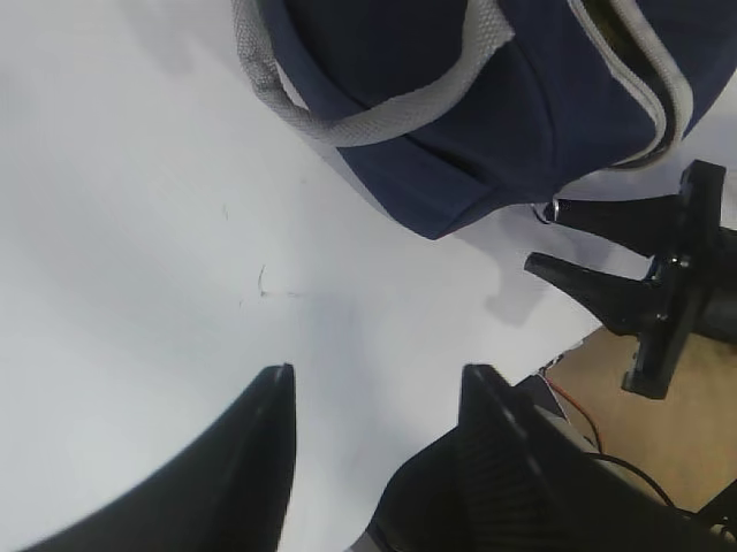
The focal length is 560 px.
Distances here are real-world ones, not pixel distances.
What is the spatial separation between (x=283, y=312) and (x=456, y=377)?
127 mm

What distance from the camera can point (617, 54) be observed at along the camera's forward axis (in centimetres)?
19.5

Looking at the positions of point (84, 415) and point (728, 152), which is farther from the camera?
point (728, 152)

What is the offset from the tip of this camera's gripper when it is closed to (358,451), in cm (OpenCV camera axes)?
(-0.9, 9.5, 25.2)

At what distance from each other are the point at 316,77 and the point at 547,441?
9.31 inches

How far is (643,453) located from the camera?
1296 mm

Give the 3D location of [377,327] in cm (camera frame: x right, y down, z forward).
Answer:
(0.6, 4.6, 37.7)

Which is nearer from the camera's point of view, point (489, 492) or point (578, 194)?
point (489, 492)

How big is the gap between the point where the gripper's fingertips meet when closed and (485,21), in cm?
13.1

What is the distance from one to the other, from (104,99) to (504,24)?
26.6 centimetres

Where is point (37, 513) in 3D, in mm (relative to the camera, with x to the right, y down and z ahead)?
(-191, 148, 330)

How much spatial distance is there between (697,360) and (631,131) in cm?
135.2

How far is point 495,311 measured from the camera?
1.304 ft

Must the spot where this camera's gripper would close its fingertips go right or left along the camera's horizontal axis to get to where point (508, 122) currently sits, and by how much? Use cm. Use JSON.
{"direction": "right", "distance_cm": 4.9}

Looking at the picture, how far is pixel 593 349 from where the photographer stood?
1.283 m

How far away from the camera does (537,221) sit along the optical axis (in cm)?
40.7

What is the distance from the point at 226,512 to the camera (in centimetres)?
6.9

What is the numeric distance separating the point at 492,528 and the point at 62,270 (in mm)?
321

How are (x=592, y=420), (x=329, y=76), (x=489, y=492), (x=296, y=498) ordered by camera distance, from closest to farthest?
1. (x=489, y=492)
2. (x=329, y=76)
3. (x=296, y=498)
4. (x=592, y=420)

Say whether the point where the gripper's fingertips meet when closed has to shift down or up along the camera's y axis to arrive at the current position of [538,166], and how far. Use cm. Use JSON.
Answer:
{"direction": "up", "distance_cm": 6.6}

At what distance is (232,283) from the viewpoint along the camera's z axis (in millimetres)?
358

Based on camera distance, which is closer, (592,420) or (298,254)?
(298,254)

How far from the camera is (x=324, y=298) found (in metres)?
0.369

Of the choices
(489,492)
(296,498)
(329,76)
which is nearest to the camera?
(489,492)

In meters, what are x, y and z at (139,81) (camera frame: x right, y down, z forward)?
(-0.142, -0.110, 0.356)

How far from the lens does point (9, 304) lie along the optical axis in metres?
0.335

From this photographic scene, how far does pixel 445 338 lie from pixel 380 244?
0.258 feet
